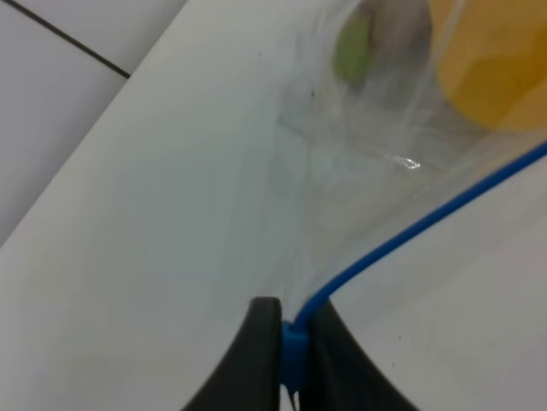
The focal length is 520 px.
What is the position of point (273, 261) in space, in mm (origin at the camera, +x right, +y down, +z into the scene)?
(0, 29, 274)

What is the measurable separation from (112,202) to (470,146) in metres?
0.234

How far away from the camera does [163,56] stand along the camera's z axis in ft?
1.195

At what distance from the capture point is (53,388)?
34.8cm

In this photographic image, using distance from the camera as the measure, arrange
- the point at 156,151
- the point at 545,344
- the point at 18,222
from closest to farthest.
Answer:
1. the point at 545,344
2. the point at 156,151
3. the point at 18,222

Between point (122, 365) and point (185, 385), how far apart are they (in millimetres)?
52

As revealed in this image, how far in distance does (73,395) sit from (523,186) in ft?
0.944

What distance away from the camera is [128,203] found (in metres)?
0.349

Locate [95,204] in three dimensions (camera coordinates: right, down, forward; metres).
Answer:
(-0.125, -0.001, 0.368)

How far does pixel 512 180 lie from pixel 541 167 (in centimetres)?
1.2

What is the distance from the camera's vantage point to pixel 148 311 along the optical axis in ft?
1.037

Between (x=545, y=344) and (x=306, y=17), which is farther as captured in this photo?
(x=306, y=17)

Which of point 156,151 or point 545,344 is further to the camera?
point 156,151

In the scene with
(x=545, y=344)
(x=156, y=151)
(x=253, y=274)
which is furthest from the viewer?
(x=156, y=151)

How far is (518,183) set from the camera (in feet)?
0.712

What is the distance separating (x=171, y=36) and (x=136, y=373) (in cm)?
22.2

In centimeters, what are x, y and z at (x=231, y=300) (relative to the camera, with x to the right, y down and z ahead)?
(-2.3, 5.1, 28.3)

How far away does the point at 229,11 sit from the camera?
33.6 centimetres

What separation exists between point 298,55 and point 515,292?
0.170 metres

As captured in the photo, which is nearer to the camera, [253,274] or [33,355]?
[253,274]

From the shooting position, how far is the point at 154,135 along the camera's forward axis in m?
0.350

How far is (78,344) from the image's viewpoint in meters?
0.344

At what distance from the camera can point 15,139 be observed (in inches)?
17.08
